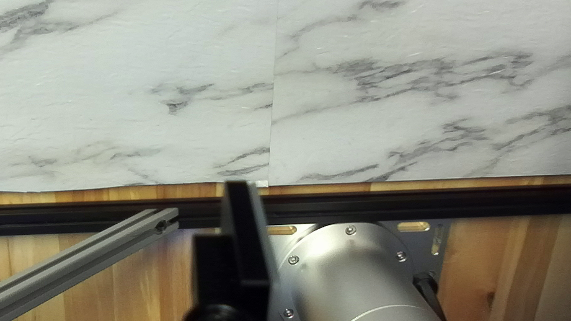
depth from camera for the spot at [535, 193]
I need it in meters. 0.617 meters
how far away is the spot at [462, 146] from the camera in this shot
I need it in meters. 0.588 meters
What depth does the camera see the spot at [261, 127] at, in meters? 0.538 meters
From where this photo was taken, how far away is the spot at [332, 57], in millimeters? 530 millimeters
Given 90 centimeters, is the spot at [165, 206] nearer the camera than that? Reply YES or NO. YES
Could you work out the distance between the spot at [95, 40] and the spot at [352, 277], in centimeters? 26.4 centimeters
